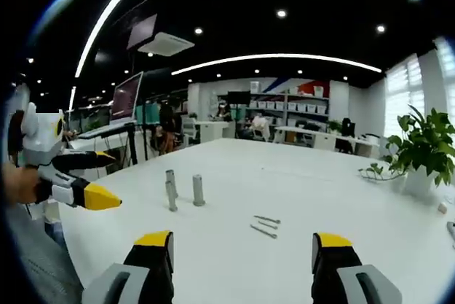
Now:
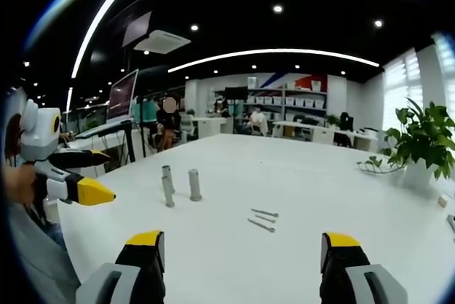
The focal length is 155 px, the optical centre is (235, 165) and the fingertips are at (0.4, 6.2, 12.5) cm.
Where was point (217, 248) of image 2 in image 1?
[220, 252]
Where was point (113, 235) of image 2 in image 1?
[117, 236]
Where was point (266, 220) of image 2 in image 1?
[269, 226]
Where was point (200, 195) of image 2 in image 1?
[203, 201]
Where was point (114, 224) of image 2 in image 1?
[118, 226]
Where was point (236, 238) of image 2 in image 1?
[239, 244]
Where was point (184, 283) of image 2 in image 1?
[189, 285]
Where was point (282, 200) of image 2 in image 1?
[284, 206]
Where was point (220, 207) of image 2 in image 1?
[223, 212]
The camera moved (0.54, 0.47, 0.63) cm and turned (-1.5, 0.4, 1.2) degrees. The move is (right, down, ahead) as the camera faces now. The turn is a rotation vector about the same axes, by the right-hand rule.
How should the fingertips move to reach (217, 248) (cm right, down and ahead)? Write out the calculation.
Same point in image 1: (220, 252)
Lens distortion: too large to triangulate
Depth ≈ 19.4 cm
Right of the camera ≈ -2.5 cm
Down from the camera ≈ 11.6 cm
Offset = (right, down, depth) - fingertips = (-2.5, 11.6, 19.4) - (0.4, 6.2, 12.5) = (-2.9, 5.4, 6.9) cm
Would closing now pinch that exact spot? no
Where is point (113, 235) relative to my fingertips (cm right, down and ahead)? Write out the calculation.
Same point in image 1: (117, 236)
Lens distortion: too large to triangulate
Depth ≈ 18.2 cm
Right of the camera ≈ -20.9 cm
Down from the camera ≈ 11.9 cm
Offset = (right, down, depth) - fingertips = (-20.9, 11.9, 18.2) - (0.4, 6.2, 12.5) = (-21.3, 5.7, 5.7) cm
Would closing now pinch that exact spot? no
